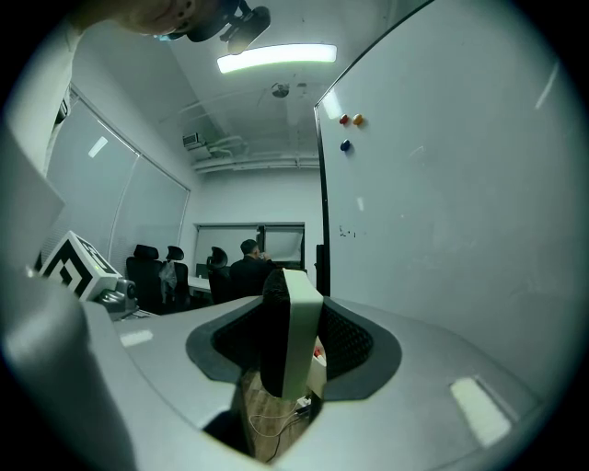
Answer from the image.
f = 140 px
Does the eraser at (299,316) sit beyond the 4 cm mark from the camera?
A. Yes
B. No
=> A.
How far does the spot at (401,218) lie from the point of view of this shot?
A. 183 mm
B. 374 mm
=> A.
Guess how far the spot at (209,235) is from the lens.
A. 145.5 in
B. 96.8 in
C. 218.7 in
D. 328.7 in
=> B.
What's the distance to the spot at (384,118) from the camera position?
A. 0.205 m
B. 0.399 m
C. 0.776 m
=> A.
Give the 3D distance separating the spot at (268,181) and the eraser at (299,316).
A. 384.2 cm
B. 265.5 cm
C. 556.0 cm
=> B.
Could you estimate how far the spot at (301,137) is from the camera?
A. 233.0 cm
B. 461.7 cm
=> A.
